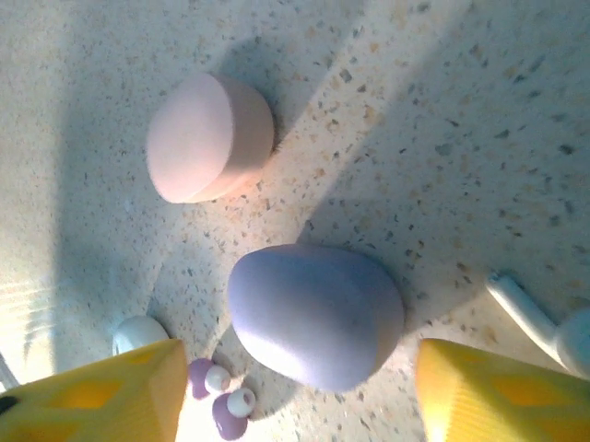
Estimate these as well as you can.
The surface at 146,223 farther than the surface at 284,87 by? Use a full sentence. In this image, the surface at 146,223 is behind the surface at 284,87 by roughly 0.078 meters.
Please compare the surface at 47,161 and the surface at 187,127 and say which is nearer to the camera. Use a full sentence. Between the surface at 47,161 and the surface at 187,127, the lens is nearest to the surface at 187,127.
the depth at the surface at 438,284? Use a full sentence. Seen from the camera, the surface at 438,284 lies at a depth of 0.105 meters.
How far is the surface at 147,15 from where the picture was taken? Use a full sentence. From the lens, the surface at 147,15 is about 0.186 meters away.
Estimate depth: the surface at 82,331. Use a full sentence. In this image, the depth of the surface at 82,331 is roughly 0.304 meters.
